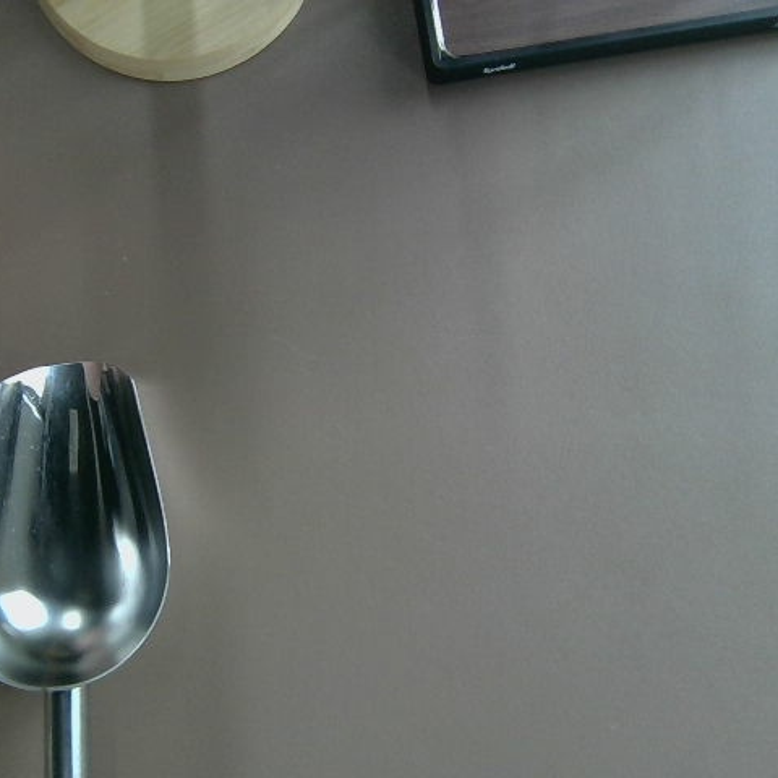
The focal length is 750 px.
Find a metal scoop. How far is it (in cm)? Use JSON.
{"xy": [60, 558], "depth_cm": 33.8}
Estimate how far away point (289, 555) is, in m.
0.361
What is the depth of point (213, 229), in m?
0.373
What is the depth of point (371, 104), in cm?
37.6
